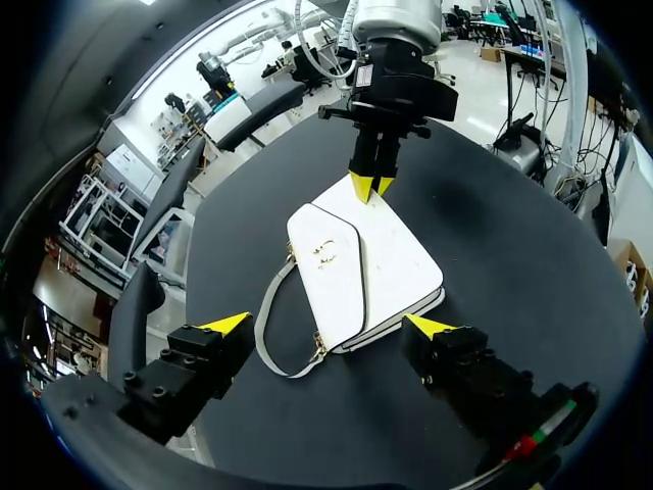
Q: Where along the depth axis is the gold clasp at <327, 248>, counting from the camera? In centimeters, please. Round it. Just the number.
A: 25
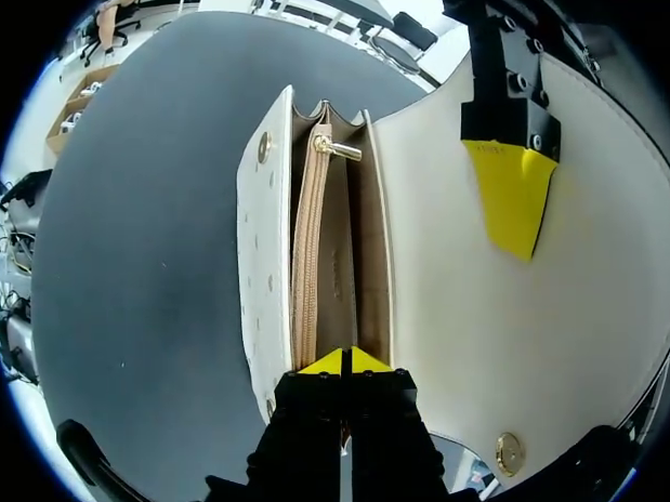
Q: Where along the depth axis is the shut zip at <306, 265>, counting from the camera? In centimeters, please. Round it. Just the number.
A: 10
